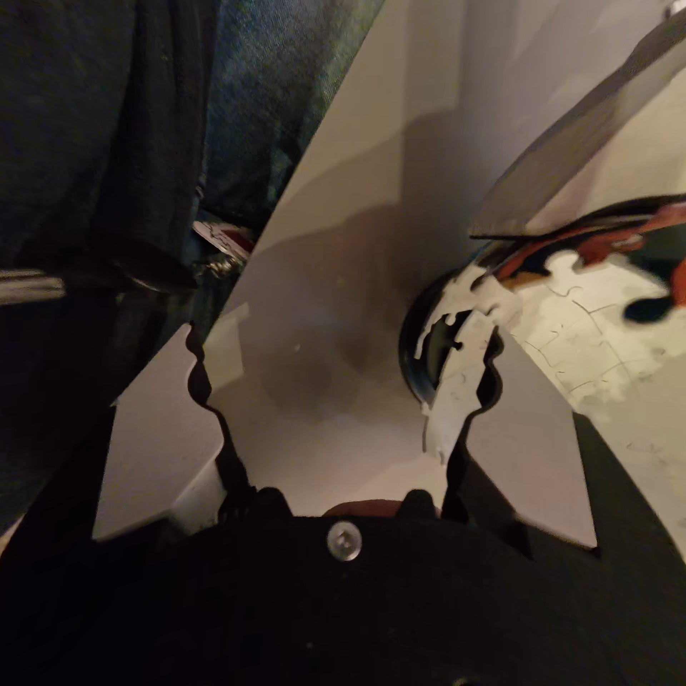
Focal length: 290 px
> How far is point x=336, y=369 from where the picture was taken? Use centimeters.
15.6 centimeters
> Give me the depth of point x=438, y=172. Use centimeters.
14.5 centimeters
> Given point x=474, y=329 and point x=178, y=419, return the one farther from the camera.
point x=474, y=329
